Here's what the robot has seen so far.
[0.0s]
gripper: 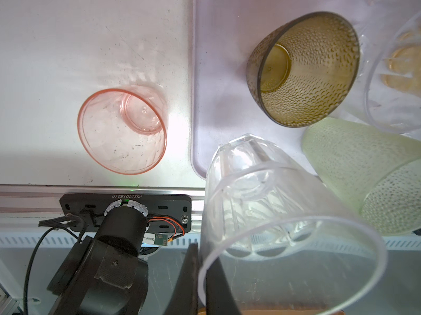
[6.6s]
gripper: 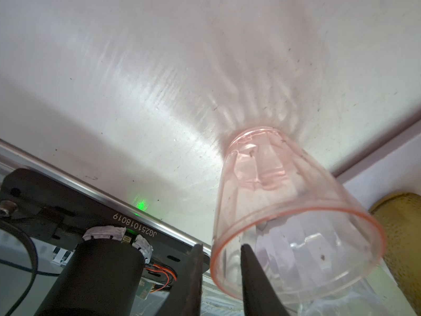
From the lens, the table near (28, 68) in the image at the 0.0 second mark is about eighteen centimetres away.
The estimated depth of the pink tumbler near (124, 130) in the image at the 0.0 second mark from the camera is twenty-two centimetres.
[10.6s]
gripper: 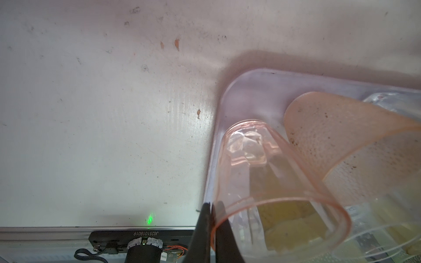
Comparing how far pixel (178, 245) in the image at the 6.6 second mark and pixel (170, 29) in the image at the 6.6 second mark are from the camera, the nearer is pixel (170, 29) in the image at the 6.6 second mark.
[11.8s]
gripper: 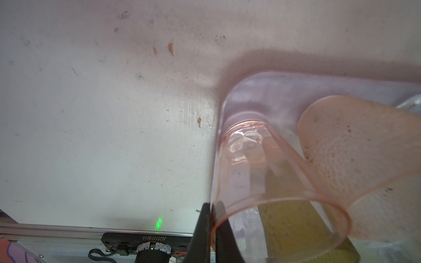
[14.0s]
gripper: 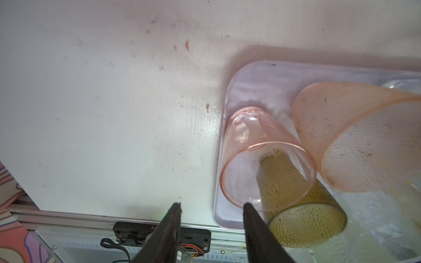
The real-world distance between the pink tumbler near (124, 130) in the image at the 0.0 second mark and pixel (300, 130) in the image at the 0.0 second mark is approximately twenty-three centimetres.
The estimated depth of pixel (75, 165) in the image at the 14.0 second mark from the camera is twenty-three centimetres.
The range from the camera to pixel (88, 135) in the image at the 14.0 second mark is twenty centimetres.
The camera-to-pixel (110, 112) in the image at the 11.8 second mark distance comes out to fourteen centimetres.
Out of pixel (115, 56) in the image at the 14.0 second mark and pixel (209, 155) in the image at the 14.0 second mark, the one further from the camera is pixel (209, 155) in the image at the 14.0 second mark.
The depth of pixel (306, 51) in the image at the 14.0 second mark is fourteen centimetres.
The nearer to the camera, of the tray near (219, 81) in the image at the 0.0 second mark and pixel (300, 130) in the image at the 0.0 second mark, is the tray near (219, 81) in the image at the 0.0 second mark.
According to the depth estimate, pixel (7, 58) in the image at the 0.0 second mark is eighteen centimetres from the camera.
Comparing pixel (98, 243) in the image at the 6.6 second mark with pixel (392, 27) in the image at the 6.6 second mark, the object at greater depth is pixel (98, 243) in the image at the 6.6 second mark.
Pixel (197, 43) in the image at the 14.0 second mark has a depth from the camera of fourteen centimetres.
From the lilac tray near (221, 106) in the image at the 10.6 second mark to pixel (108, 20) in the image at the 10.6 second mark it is eleven centimetres.
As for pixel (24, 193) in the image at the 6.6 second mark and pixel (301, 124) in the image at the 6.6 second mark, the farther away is pixel (24, 193) in the image at the 6.6 second mark.
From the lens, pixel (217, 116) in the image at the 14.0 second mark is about eighteen centimetres away.
